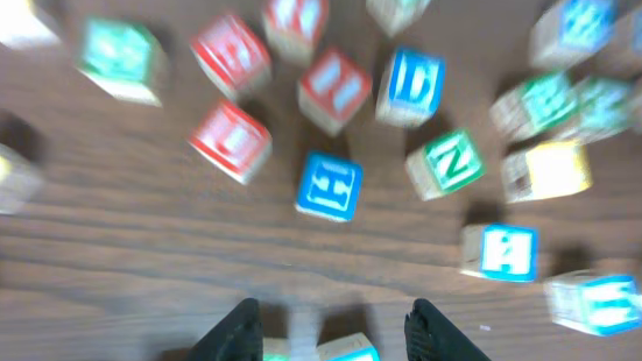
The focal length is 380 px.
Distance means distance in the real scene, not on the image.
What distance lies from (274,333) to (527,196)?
175mm

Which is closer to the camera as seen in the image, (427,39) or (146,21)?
(146,21)

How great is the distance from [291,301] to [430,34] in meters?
0.198

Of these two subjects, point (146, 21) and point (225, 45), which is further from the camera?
point (146, 21)

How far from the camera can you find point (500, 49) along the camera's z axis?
0.263 meters

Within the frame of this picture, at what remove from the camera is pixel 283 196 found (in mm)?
231

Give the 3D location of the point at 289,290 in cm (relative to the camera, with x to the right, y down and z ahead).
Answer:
(-1.8, 6.5, 22.4)

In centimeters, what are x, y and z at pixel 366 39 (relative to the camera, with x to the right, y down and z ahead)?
(3.0, -9.4, 25.2)

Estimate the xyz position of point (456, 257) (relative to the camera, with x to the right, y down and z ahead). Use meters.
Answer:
(0.086, 0.050, 0.238)

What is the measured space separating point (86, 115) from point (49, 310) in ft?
0.364

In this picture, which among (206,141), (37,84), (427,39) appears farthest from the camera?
(427,39)

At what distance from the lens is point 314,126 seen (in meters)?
0.239

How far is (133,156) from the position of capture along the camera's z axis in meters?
0.224

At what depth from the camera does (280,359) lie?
0.190 m

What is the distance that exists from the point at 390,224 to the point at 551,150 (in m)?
0.106

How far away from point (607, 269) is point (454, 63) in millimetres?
176

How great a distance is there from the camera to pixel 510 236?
0.696ft

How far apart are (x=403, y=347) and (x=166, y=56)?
226 millimetres

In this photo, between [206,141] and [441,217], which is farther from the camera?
[441,217]

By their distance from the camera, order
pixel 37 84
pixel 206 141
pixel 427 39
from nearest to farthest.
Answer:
pixel 206 141, pixel 37 84, pixel 427 39

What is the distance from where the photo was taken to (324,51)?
24.6 cm

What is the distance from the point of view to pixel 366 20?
25.3cm

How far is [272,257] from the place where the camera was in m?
0.225
